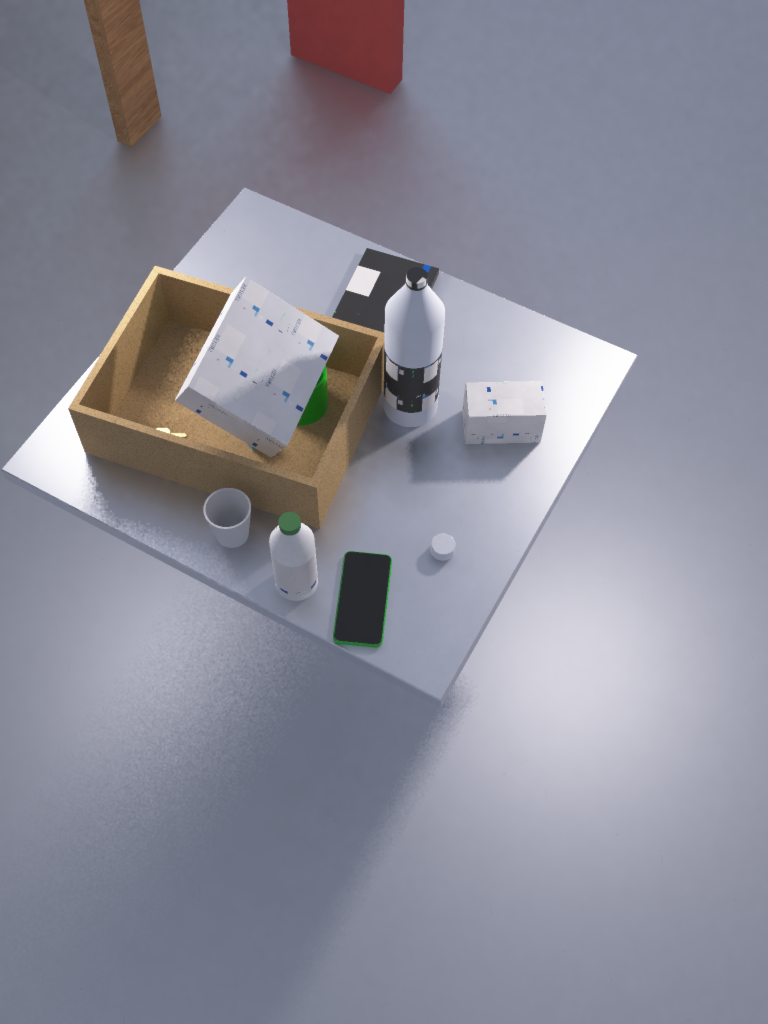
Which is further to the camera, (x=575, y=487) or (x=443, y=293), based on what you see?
(x=575, y=487)

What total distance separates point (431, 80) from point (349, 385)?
1.828 m

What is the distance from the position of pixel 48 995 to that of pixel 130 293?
1672 mm

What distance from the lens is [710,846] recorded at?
2.306 m

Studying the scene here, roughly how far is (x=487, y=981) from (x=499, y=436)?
103.8 centimetres

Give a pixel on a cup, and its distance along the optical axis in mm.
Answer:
(228, 514), 1784 mm

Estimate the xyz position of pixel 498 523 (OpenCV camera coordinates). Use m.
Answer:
(0.175, 0.018, 1.802)

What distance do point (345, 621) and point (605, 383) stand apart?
1.990 ft

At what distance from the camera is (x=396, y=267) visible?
80.39 inches

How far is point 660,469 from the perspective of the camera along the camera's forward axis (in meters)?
2.747

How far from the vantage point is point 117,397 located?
1887 millimetres

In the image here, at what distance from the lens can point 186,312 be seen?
195.7 cm

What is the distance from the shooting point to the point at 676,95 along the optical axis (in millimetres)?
3392

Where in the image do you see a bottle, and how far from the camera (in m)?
(293, 558), 1.622 m

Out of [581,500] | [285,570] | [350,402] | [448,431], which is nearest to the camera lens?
[285,570]

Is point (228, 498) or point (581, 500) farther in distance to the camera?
point (581, 500)

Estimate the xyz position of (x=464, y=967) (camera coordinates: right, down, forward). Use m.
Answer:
(0.150, 0.847, 2.188)

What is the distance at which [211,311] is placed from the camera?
1.929m

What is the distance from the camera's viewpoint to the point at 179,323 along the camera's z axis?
1.989 m
